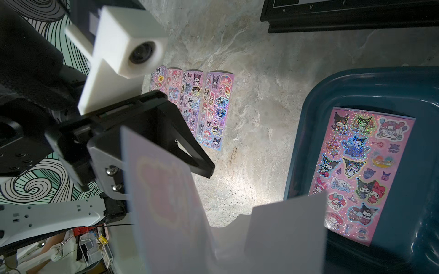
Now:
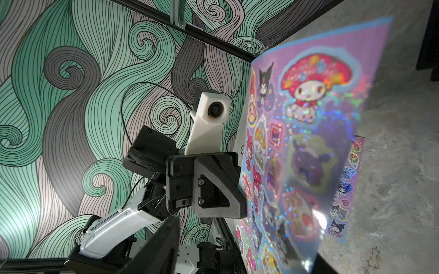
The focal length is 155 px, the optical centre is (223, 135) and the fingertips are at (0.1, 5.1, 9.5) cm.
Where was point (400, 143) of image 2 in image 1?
[251, 77]
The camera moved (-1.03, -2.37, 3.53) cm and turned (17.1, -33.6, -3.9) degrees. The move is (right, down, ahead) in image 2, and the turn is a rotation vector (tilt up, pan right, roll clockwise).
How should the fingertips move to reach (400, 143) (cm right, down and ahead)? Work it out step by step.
Same point in image 1: (251, 77)
Lens distortion: small
Without the rotation = (251, 77) rotated by (-17.1, 33.6, 3.9) degrees = (369, 122)
Shift in x = 369 - 400 = -31 px
Pixels from centre = 369 - 223 = 146 px
Depth = (focal length * move right - pixels from centre * move ahead) / shift = (155 * (-1.03) - 146 * 3.53) / (-31) = (-159.65 - 515.38) / (-31) = -675.03 / (-31) = 21.8 cm
Right of the camera: about 25.2 cm
Down from the camera: about 1.1 cm
Offset = (right, down, depth) - fingertips = (25.2, 1.1, 21.8) - (0.1, 5.1, 9.5) = (25.1, -4.0, 12.3) cm
Between the fingers? no
